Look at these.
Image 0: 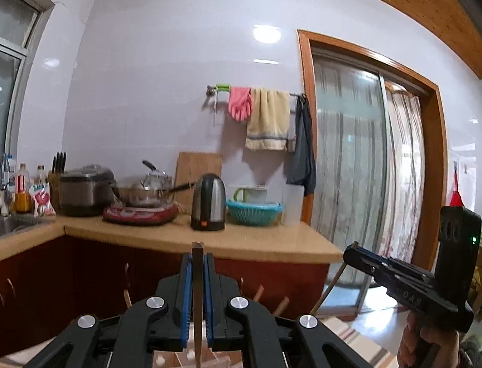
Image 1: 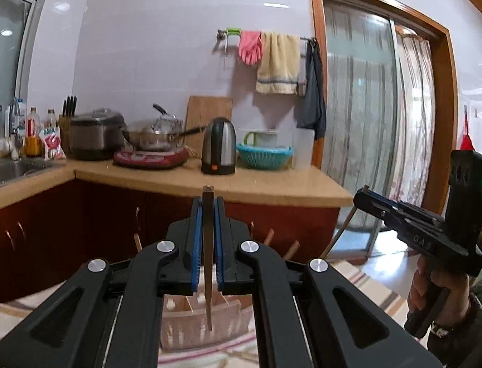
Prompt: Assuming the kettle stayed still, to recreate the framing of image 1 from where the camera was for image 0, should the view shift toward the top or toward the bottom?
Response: toward the bottom

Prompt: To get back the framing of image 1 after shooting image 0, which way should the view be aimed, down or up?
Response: down

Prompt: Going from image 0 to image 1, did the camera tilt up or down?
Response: down

